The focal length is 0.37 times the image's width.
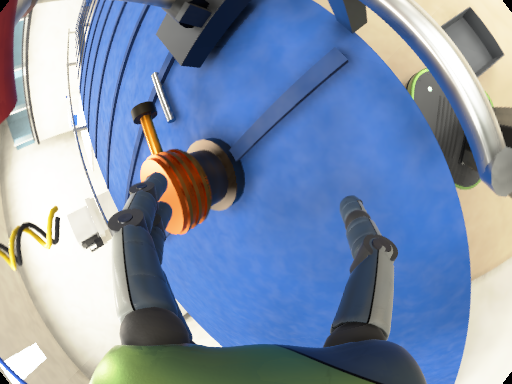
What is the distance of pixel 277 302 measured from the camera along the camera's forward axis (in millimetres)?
445

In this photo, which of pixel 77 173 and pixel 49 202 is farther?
pixel 77 173

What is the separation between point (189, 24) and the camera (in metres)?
0.18

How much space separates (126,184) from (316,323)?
0.95 meters

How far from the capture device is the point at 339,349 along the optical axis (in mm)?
30

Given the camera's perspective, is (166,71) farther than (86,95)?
No

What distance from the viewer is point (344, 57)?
0.17 m

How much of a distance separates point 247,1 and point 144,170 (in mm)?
323

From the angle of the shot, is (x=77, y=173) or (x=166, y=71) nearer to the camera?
(x=166, y=71)

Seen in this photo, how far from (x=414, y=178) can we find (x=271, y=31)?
0.975 ft

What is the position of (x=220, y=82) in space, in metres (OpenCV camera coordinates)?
(-0.064, -0.199, 0.298)

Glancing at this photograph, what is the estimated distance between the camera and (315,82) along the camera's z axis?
209mm

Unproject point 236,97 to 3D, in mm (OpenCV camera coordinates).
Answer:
(-33, -162, 294)

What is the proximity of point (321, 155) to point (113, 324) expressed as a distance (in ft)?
16.08

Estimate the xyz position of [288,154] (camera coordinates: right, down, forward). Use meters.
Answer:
(0.050, -0.058, 0.284)

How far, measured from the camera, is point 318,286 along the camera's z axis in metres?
0.35

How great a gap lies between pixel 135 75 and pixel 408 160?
2.383 ft

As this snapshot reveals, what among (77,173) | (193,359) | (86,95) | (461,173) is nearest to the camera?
(193,359)

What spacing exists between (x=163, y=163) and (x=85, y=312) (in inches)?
189.29

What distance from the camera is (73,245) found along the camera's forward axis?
271.3cm

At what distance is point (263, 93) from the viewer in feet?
0.87

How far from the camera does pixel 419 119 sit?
16.1 centimetres

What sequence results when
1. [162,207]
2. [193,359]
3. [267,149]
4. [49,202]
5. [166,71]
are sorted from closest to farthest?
1. [193,359]
2. [162,207]
3. [267,149]
4. [166,71]
5. [49,202]
